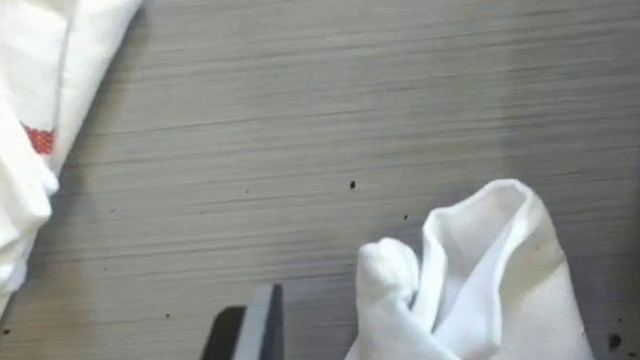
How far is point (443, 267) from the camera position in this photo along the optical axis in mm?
242

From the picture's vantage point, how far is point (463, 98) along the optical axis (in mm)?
250

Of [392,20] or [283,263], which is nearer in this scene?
[392,20]

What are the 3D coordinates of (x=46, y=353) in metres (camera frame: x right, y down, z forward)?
(-0.121, 0.077, 0.305)

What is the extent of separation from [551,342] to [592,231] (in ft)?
0.153

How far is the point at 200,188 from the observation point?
27.0 centimetres

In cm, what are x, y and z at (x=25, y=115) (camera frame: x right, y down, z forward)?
(-10.1, -2.2, 24.3)

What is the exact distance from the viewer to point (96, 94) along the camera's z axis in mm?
258

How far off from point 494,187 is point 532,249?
0.026 meters

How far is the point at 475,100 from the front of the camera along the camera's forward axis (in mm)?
249

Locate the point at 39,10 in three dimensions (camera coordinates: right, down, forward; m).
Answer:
(-0.090, -0.054, 0.230)

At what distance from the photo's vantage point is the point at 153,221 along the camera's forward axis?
0.908 ft

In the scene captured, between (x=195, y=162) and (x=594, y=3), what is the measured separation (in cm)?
15.2

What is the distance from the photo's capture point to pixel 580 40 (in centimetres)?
23.9

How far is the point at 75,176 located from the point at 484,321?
0.537 feet

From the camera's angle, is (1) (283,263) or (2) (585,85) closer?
(2) (585,85)

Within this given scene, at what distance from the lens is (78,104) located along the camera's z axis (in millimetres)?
249

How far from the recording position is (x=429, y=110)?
0.252 meters

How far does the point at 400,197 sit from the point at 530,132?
0.175 feet

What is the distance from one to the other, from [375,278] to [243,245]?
7.0cm
